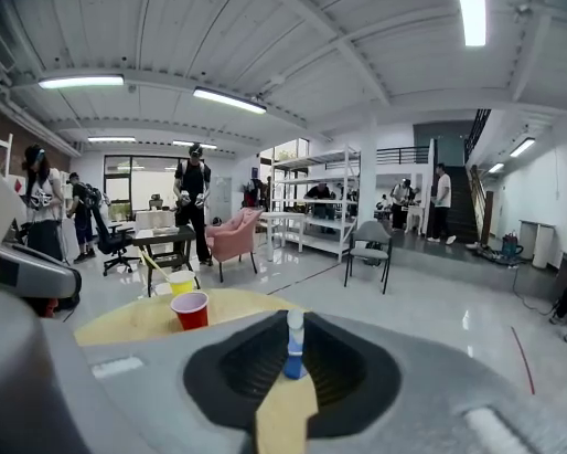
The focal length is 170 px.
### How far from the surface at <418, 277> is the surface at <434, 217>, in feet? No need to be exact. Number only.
7

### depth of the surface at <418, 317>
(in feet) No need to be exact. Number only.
4

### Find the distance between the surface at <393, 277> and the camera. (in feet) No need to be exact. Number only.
7

